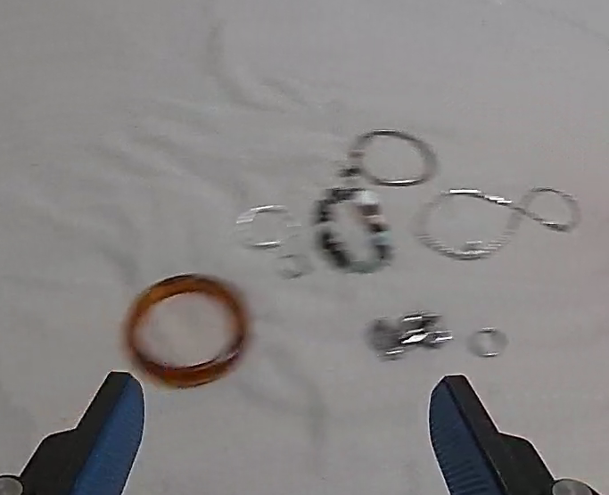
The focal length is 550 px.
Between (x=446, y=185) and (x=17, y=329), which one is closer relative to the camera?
(x=17, y=329)

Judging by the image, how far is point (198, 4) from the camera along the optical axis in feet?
1.97

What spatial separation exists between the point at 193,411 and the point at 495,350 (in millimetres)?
192

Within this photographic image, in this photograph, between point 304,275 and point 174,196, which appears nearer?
point 304,275

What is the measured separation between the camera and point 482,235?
0.40 metres

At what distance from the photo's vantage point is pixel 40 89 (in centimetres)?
47.6

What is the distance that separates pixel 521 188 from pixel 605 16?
0.54m

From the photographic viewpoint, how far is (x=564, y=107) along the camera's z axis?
0.53 m

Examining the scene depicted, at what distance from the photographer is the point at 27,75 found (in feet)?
1.61

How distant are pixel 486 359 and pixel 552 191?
0.623ft

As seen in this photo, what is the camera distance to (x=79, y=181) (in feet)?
1.31

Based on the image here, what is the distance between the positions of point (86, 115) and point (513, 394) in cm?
41.0

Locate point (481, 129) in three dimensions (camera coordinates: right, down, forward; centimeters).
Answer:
(16.5, -10.9, 48.6)

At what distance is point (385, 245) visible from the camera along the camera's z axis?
0.38m

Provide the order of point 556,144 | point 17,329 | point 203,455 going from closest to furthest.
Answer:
point 203,455 < point 17,329 < point 556,144

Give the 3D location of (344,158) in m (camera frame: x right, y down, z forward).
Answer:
(0.033, -0.072, 0.440)

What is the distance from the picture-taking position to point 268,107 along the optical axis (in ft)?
1.56

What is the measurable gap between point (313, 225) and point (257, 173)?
0.07m

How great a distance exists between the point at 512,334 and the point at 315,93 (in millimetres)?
281

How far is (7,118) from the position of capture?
446 mm

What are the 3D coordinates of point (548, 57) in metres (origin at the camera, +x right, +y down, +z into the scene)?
(0.303, -0.232, 0.602)

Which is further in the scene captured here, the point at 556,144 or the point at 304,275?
the point at 556,144

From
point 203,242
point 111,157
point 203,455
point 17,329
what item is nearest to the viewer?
point 203,455
